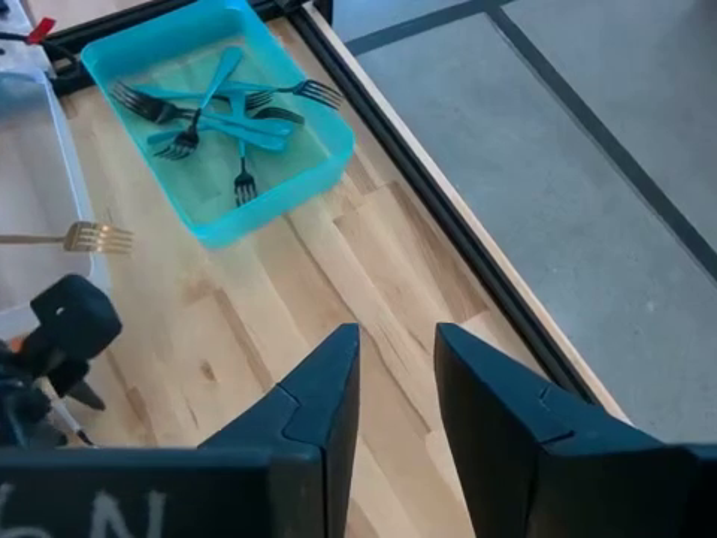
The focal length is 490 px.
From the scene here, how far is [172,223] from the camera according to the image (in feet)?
1.657

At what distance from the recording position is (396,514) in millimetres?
419

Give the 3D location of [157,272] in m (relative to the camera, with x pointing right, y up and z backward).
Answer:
(-0.199, -0.004, -0.483)

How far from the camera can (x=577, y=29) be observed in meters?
1.880

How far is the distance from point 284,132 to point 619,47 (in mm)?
1856

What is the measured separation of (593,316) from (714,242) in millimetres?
524

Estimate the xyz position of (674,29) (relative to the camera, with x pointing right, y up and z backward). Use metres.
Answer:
(1.267, 0.960, -1.914)

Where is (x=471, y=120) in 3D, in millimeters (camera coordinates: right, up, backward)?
(389, 512, -1671)

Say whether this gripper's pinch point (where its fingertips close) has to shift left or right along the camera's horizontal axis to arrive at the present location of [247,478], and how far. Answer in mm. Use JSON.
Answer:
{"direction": "left", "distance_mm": 19}

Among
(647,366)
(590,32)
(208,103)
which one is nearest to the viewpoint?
(208,103)

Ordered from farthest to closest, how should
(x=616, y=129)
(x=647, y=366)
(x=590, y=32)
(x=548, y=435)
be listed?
(x=590, y=32)
(x=616, y=129)
(x=647, y=366)
(x=548, y=435)

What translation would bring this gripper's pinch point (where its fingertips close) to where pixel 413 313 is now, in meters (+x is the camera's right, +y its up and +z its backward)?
(0.043, -0.026, -0.379)

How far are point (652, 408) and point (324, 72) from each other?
1294mm

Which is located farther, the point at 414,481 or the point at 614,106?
the point at 614,106

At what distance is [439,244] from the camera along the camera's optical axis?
0.520 meters

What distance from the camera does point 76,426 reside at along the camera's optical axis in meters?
0.420

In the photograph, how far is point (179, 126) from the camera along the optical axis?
1.783 ft

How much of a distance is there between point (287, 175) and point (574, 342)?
1151mm

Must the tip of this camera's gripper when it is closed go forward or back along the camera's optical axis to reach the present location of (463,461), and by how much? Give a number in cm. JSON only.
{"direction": "back", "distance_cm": 2.0}

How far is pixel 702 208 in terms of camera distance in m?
1.599

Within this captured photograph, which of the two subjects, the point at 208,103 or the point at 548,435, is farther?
the point at 208,103

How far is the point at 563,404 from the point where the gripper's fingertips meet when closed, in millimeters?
44

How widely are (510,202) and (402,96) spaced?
52.8cm

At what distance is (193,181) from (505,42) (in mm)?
1680

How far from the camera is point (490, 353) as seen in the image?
8.9 cm

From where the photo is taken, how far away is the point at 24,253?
1.573ft

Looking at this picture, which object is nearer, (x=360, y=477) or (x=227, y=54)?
(x=360, y=477)
